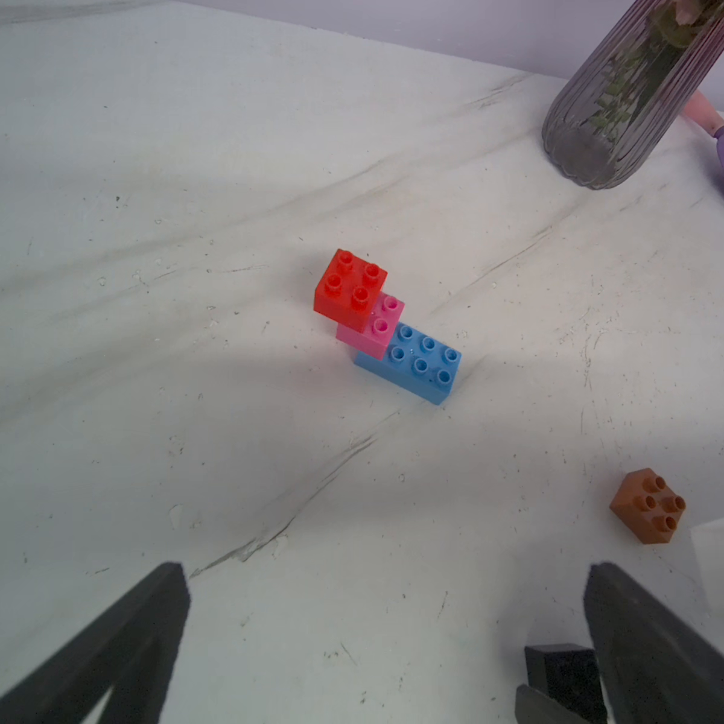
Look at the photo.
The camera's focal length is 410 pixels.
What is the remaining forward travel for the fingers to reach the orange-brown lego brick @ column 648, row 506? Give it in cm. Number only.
12.9
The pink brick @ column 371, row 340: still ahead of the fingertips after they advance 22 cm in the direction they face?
No.
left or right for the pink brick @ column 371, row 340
left
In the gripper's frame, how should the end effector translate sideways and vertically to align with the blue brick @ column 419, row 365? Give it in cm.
1.8 right, 3.3 down
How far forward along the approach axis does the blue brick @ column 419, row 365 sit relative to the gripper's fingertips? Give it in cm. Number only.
16.6
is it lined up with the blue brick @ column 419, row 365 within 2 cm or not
No.
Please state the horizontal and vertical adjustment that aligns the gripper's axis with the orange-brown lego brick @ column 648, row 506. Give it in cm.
16.5 right, 10.9 down
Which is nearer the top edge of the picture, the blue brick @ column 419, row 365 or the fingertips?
The blue brick @ column 419, row 365.
